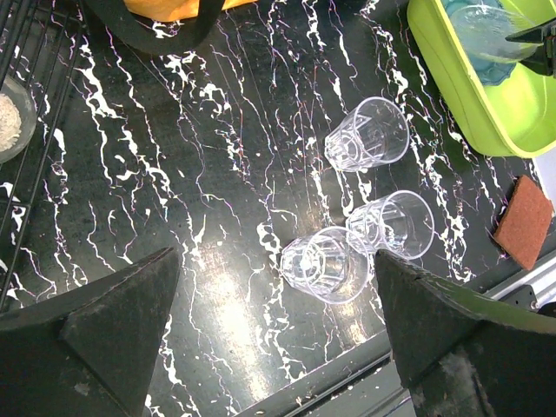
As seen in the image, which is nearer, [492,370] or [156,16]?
[492,370]

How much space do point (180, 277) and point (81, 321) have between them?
326 millimetres

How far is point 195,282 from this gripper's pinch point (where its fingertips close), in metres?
0.273

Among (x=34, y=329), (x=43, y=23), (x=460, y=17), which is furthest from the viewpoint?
(x=460, y=17)

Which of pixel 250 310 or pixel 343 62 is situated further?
pixel 343 62

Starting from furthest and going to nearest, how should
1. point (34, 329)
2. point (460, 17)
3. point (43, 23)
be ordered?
1. point (460, 17)
2. point (43, 23)
3. point (34, 329)

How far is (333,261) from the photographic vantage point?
0.454 meters

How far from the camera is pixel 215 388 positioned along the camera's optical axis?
1.278 ft

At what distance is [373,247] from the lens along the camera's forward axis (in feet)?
1.529

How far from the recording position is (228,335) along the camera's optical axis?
40.2cm

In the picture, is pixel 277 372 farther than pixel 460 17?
No

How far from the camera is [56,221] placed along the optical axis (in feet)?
1.156

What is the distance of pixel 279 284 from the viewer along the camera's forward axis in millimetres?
433

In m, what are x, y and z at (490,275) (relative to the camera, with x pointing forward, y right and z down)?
(0.576, 0.362, 0.110)

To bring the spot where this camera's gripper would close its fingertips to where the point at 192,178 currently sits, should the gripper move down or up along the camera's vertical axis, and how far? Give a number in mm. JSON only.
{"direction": "up", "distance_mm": 59}

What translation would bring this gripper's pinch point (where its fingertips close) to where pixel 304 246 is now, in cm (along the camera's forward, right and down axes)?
(27.6, 3.3, 2.4)

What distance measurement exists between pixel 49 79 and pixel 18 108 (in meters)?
0.078

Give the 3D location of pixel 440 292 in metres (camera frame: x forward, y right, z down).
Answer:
(0.094, 0.045, 0.023)

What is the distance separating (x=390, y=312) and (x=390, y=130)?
0.359 m

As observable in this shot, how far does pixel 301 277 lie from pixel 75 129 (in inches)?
12.39

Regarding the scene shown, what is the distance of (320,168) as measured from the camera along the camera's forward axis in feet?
1.563

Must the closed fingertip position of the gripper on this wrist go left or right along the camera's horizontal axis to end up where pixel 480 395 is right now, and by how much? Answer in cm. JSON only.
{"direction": "right", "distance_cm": 4.5}

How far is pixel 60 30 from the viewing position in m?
0.376

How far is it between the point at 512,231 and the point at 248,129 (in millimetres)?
496

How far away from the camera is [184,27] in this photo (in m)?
0.431

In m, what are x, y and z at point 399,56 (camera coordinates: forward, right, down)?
(0.558, 0.199, -0.257)

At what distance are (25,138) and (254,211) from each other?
247 mm
